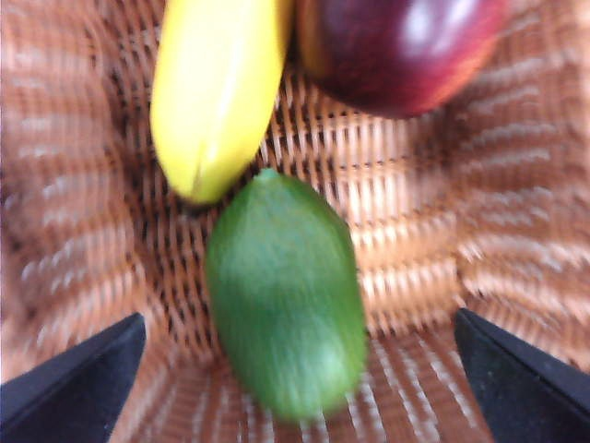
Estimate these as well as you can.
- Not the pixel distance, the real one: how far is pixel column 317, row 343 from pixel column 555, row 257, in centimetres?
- 8.4 cm
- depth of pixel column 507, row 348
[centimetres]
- 9.6 cm
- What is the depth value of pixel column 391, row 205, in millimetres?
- 179 mm
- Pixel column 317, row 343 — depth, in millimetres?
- 128 mm
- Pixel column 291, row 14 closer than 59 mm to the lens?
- no
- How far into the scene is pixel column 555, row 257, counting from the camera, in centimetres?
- 14.0 cm
